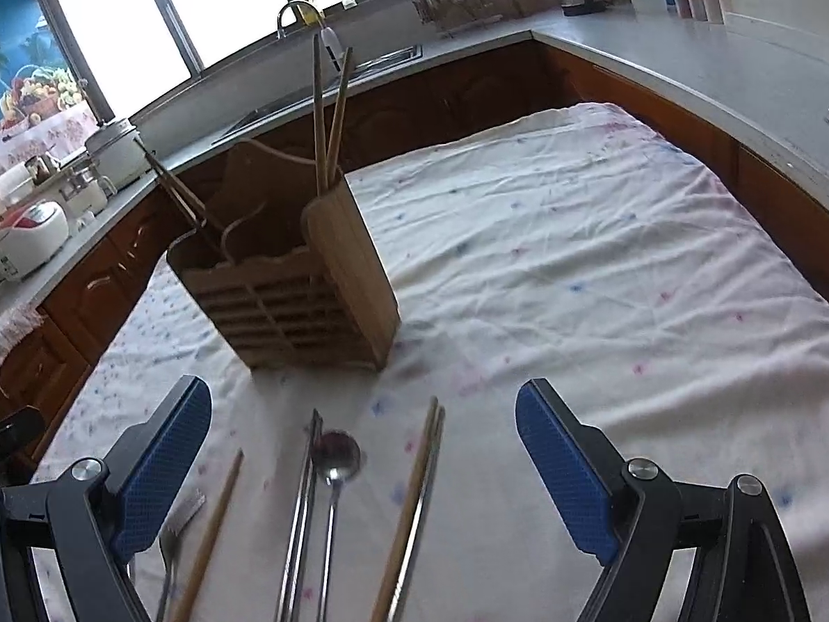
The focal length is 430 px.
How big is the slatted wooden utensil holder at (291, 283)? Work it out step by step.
Real size ≈ 19.0 cm
Edge pixels: (224, 178), (365, 364)
Size in the image = √((365 − 224)² + (364 − 178)²) = 233 px
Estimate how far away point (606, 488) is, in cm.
6.4
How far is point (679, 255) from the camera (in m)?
0.269
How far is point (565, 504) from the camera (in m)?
0.077
